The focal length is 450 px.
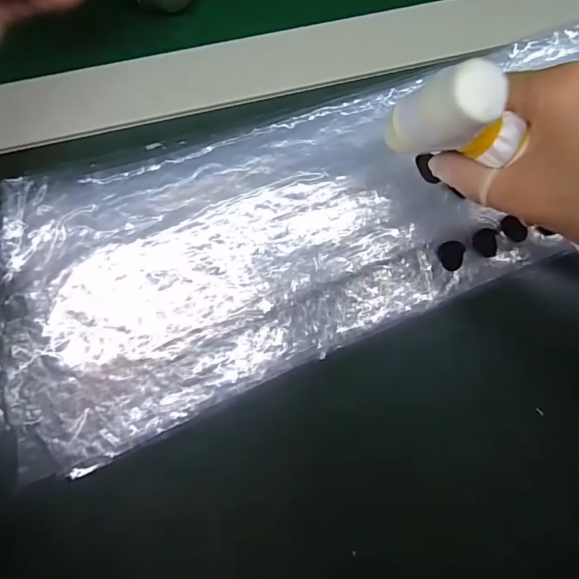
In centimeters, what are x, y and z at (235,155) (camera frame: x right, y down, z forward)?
(-3.2, -8.2, 26.6)

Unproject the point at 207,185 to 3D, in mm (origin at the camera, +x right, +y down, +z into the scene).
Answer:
(-48, -64, 265)

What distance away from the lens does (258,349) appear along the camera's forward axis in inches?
10.49

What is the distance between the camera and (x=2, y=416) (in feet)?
0.877

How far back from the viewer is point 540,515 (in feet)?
1.124

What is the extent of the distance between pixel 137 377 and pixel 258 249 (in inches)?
3.83

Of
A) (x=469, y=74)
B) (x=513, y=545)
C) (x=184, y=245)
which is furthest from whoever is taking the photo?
(x=513, y=545)

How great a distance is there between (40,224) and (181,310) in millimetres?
94

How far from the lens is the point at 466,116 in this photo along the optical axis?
0.151m

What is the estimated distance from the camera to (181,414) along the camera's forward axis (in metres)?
0.267

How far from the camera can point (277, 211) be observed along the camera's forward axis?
10.36 inches

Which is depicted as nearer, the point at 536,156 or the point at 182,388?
the point at 536,156

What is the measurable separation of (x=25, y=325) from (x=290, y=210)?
0.160 meters

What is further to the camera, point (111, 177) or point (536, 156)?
point (111, 177)

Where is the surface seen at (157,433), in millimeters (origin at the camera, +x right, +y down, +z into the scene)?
(-72, 77, 267)

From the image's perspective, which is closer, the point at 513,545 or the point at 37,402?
the point at 37,402

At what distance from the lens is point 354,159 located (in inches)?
10.67

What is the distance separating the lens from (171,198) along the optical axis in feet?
0.872

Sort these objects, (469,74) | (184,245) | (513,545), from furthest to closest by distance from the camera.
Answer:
(513,545), (184,245), (469,74)

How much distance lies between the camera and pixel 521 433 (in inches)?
13.95

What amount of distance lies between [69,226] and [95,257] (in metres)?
0.025

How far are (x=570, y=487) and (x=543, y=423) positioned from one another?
0.144 ft

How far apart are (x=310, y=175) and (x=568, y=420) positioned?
260mm
